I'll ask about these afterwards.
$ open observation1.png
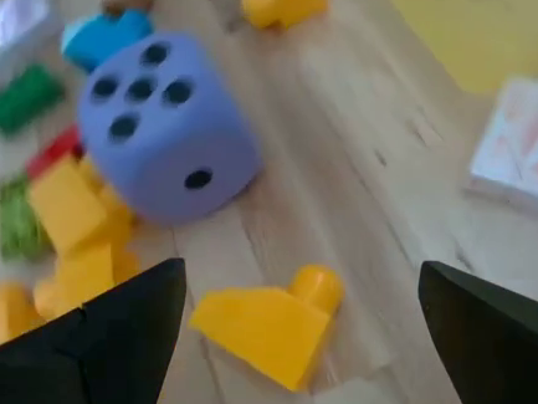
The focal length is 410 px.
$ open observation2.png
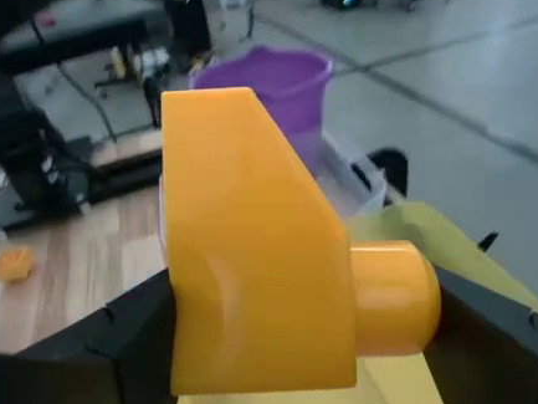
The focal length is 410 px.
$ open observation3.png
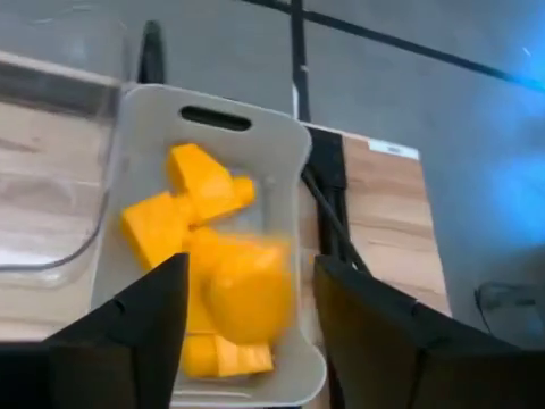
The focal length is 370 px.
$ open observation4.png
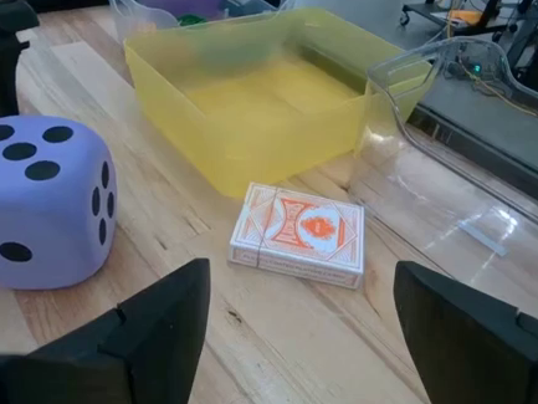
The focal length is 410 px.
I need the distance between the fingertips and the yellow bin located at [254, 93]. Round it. 15 inches.
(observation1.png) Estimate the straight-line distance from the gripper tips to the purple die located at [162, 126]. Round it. 5 inches.
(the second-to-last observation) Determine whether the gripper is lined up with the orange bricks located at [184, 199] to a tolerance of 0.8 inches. No.
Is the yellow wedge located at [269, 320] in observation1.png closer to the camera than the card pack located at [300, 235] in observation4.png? Yes.
